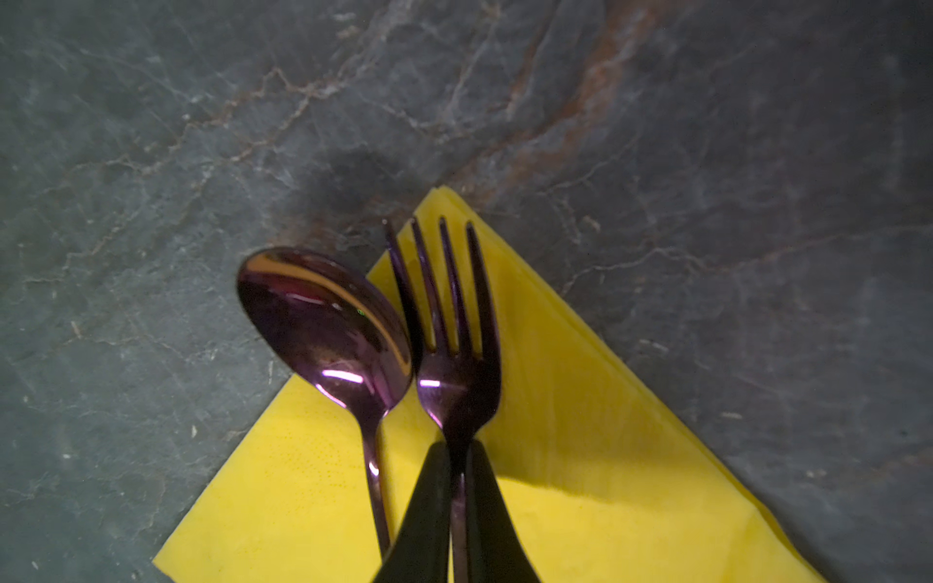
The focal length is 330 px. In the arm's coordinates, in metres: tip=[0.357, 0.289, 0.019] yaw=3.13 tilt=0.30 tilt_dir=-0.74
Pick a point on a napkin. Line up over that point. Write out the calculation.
Napkin: at (627, 505)
Going straight down, the gripper lands at: (456, 455)
Gap right in the image: about 0.048 m
Gap up in the image: about -0.006 m
Image right, in the arm's axes = (cos(yaw), sin(yaw)) = (cos(3.13), sin(3.13)) = (-1.000, 0.012)
Image up, in the arm's axes = (-sin(yaw), cos(yaw)) = (-0.012, -1.000)
Move = gap right * image right + gap up * image up = 0.048 * (-1.000, 0.012) + (-0.006) * (-0.012, -1.000) = (-0.048, 0.007) m
Goal = tip + move = (0.357, 0.289) + (-0.048, 0.007) = (0.309, 0.296) m
Distance to move = sqrt((-0.048)^2 + 0.007^2) = 0.049 m
Lined up before the move (within 0.02 m)? 0.049 >= 0.02, so no
